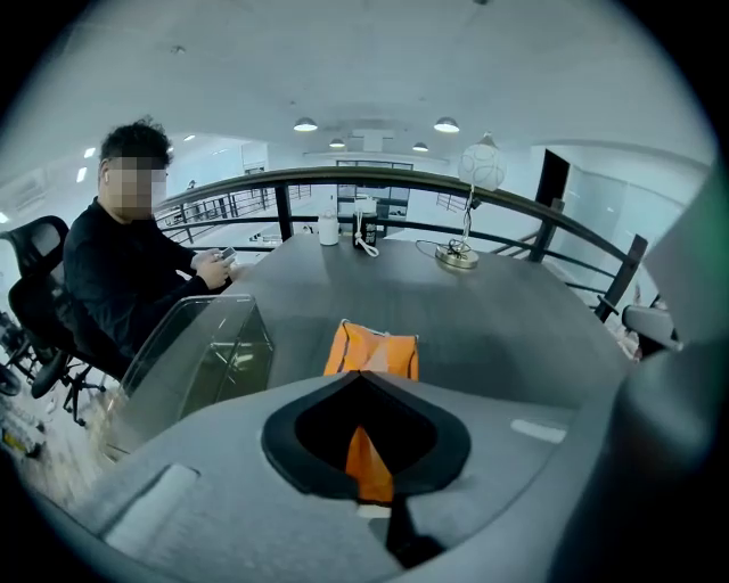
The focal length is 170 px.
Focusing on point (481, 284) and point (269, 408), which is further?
point (481, 284)

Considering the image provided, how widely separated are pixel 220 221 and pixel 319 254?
861mm

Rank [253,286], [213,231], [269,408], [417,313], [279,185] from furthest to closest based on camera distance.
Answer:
[213,231] > [279,185] > [253,286] > [417,313] > [269,408]

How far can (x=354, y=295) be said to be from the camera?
0.363m

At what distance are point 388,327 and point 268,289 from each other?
10.94 inches

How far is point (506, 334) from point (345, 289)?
349 mm

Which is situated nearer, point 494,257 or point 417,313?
point 417,313

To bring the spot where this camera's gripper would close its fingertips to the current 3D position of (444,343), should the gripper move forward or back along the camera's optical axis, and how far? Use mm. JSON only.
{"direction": "forward", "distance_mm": 155}

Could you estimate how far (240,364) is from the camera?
0.507ft

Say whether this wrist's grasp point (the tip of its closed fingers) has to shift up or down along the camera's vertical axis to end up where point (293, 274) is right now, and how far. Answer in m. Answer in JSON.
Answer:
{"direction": "up", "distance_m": 0.090}

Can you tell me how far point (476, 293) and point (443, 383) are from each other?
279 mm

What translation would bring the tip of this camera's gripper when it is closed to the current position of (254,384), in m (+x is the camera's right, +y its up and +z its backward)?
(-0.134, -0.060, -0.061)

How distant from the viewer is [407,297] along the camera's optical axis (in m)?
0.364

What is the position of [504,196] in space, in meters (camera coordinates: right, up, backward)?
(0.632, 0.411, -0.576)

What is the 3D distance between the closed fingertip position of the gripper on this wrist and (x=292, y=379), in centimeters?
15.3

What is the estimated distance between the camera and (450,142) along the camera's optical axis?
162.88 inches

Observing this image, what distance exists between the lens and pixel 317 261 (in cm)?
48.8

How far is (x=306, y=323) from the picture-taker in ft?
0.950

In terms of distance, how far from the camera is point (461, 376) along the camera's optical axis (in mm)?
214

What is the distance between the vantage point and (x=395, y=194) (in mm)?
5869

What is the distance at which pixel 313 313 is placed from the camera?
12.27 inches

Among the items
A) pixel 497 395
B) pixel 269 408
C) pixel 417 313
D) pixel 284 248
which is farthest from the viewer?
pixel 284 248

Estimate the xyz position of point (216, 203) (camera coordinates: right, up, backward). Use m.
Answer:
(-3.496, 2.099, -3.211)

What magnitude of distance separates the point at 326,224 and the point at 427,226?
0.474 meters

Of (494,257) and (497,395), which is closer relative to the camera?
(497,395)

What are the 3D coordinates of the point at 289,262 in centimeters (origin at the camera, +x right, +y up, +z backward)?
(-20.6, 7.8, -47.7)

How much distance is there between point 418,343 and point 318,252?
415 millimetres
